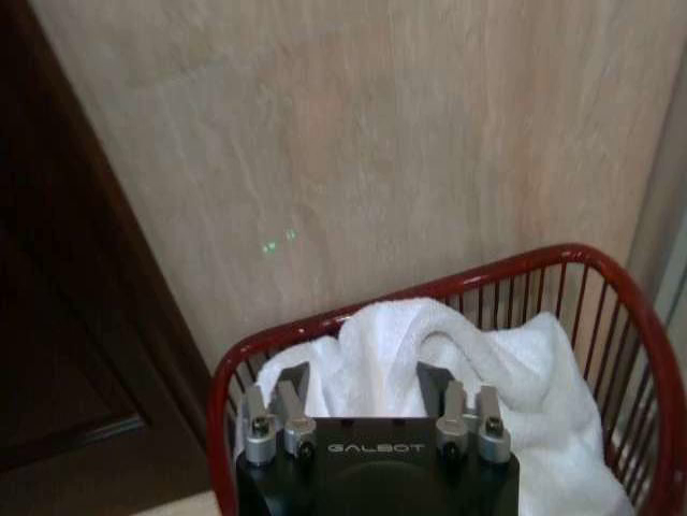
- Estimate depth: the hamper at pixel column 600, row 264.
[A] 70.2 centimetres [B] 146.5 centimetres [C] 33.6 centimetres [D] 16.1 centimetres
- C
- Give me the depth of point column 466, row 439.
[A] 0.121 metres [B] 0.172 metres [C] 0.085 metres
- A
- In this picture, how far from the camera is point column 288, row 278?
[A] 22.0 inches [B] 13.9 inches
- B
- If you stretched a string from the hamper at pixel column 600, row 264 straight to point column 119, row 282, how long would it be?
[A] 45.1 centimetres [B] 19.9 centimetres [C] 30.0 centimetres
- A
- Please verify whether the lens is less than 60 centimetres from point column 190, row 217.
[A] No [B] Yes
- B
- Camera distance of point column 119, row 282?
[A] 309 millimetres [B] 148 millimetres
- A
